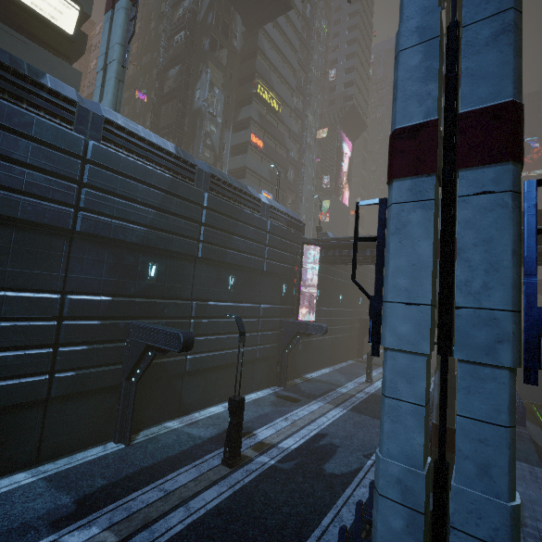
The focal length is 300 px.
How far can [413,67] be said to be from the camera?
20.4ft

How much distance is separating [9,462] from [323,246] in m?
23.3

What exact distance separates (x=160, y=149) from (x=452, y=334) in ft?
47.1

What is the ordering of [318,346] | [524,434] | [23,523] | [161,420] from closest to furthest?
[23,523] → [161,420] → [524,434] → [318,346]

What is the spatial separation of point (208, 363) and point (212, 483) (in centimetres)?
682

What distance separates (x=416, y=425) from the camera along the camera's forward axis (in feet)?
17.9

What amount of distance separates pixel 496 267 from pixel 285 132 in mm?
40868

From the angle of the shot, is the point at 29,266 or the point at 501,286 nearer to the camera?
the point at 501,286

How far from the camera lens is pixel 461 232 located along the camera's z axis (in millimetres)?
5371

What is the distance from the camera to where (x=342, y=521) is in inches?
355

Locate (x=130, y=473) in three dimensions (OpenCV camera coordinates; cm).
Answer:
(-490, 704, 1028)

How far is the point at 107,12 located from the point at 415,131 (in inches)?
754

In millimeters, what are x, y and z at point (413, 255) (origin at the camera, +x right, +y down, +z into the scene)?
(2755, -308, 5778)

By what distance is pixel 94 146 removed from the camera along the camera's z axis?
11.4m

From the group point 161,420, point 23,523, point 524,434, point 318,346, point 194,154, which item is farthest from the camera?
point 194,154

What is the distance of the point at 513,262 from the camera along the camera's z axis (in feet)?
16.3

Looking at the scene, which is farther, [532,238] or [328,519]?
[328,519]

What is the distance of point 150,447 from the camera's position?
12128 mm

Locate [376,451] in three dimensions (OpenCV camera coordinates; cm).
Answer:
(207, 356, 590)

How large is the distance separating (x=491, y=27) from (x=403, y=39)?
1.60 meters

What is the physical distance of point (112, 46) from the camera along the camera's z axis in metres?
15.0

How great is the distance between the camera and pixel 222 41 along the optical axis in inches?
1270

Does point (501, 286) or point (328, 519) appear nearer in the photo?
point (501, 286)
